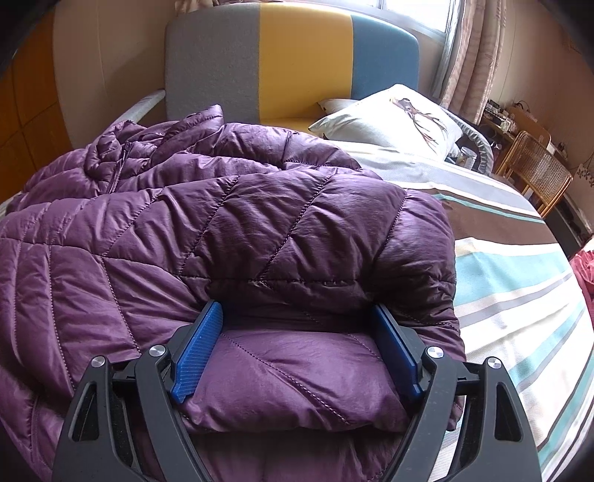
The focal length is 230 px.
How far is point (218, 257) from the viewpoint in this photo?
0.106 metres

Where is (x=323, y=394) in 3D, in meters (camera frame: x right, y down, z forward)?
(0.009, 0.053, 0.070)

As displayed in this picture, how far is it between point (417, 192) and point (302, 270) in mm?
92

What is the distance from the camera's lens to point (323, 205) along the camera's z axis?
4.45 inches

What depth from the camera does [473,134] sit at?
579 mm

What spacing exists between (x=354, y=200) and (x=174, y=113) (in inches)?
34.49

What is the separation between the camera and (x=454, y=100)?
0.884 metres

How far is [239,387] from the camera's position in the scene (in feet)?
0.237

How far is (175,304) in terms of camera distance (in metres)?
0.096

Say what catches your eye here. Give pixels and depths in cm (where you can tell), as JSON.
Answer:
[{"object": "wicker chair", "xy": [538, 171]}, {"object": "white pillow", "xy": [390, 119], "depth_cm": 47.6}]

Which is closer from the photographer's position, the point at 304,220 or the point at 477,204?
the point at 304,220

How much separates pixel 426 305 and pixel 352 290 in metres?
0.039

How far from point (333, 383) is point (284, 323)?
40 millimetres

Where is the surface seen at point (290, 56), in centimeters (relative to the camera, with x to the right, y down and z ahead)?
(-2.5, -69.7, 62.1)

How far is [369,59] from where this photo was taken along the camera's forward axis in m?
0.663

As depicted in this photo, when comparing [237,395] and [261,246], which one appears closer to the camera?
[237,395]

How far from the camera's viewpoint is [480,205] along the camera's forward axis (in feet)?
0.663

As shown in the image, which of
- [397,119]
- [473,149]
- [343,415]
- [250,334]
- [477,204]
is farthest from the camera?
[473,149]
